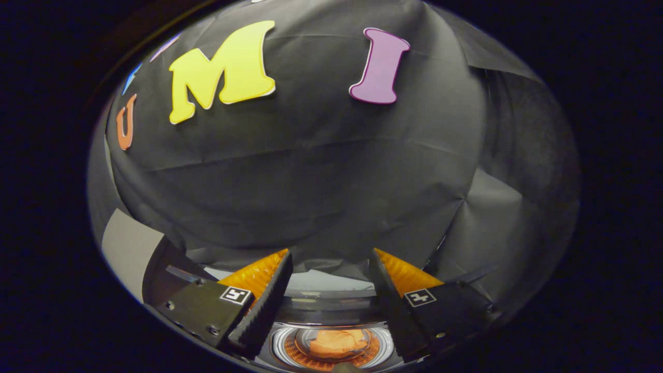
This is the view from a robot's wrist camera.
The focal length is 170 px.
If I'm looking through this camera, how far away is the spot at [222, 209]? 50.2 centimetres.
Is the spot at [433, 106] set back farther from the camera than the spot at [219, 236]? Nope.
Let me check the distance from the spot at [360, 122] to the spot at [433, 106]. It's about 22.0 centimetres.
